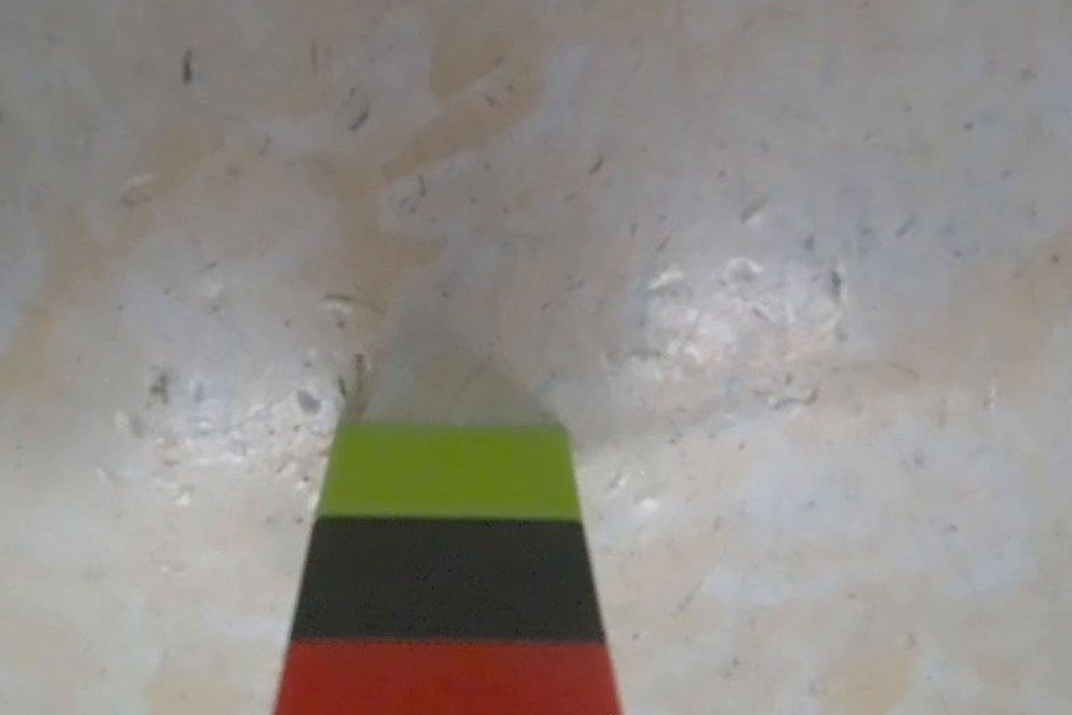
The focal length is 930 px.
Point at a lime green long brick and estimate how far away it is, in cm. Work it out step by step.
Position in the image: (403, 470)
Edges: (327, 469), (572, 474)
Apparent span = sqrt((572 - 327)^2 + (474 - 469)^2) = 245 px
Actual span ≈ 2.9 cm
Depth = focal length * actual span / apparent span = 930 * 2.9 / 245 = 11.0 cm
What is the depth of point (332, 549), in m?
0.10
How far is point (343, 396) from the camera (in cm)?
12.1
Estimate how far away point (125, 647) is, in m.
0.14
